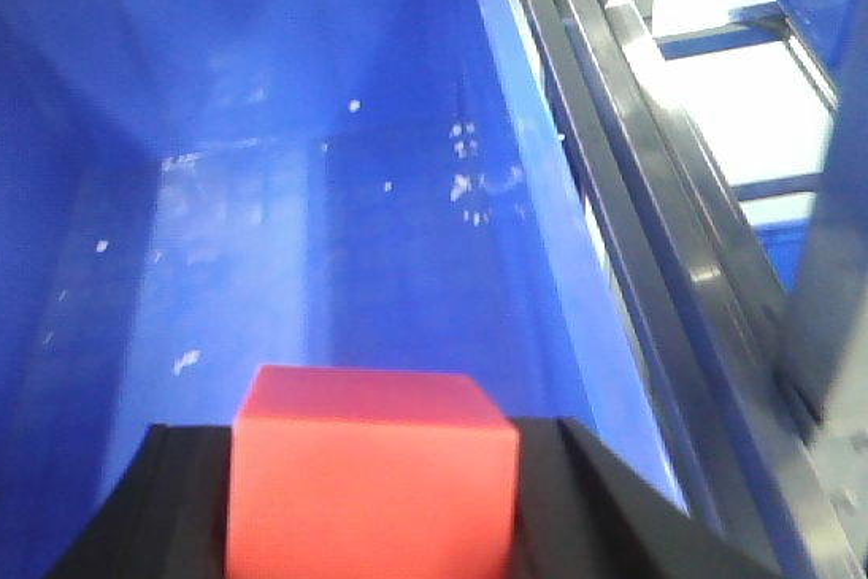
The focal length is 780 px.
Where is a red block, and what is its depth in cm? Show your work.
Location: (372, 478)
Edges: (229, 516), (511, 530)
Apparent size = √((511 − 229)² + (530 − 516)²) = 282 px
Actual size ≈ 3.2 cm
Distance from the camera = focal length × actual size ÷ apparent size = 780 × 3.2 ÷ 282 = 8.9 cm
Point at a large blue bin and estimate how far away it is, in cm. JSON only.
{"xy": [149, 176], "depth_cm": 63.2}
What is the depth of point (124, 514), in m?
0.090
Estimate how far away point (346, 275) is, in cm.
53.0
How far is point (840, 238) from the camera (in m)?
0.337
